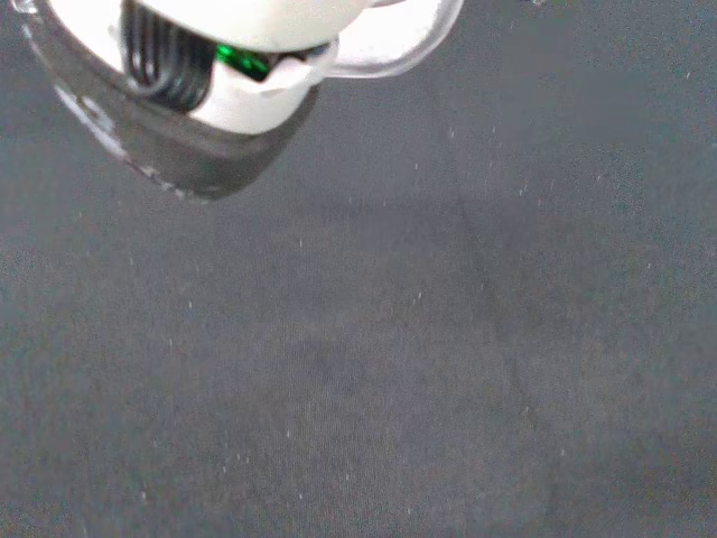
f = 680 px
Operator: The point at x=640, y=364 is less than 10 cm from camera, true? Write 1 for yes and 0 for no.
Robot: 0
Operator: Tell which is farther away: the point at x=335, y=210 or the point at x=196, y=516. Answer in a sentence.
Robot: The point at x=335, y=210 is further.
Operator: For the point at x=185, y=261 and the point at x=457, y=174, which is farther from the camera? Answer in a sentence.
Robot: My answer is the point at x=457, y=174.
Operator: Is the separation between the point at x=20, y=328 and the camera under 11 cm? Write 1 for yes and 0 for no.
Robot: 0
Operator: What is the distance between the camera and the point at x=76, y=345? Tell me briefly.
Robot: Around 24.3 cm.
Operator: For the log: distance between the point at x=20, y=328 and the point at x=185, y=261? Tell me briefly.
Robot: 6.3 cm or so.
